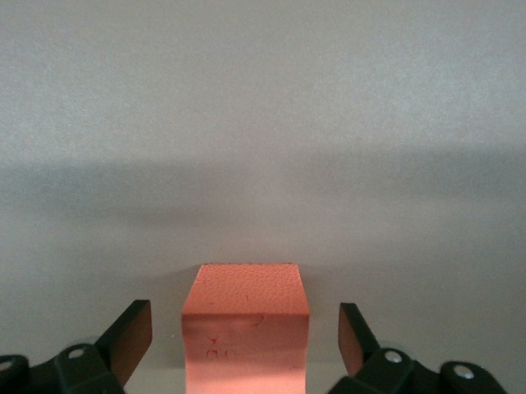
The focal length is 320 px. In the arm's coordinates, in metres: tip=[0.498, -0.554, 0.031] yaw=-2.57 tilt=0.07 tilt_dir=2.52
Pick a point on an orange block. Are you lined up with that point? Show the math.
Orange block: pixel (245, 311)
Spot straight below the gripper: (245, 320)
Gap right in the image ≈ 0.001 m
Gap up in the image ≈ 0.015 m
Image right, in the arm's axes = (cos(yaw), sin(yaw)) = (cos(-2.57), sin(-2.57)) = (-0.841, -0.541)
Image up, in the arm's axes = (-sin(yaw), cos(yaw)) = (0.541, -0.841)
Move = gap right * image right + gap up * image up = 0.001 * (-0.841, -0.541) + 0.015 * (0.541, -0.841) = (0.007, -0.013) m
Target = tip + move = (0.498, -0.554) + (0.007, -0.013) = (0.505, -0.567) m
Distance to move = sqrt(0.007^2 + (-0.013)^2) = 0.015 m
Lined up (within 0.02 m)? 0.015 < 0.02, so yes
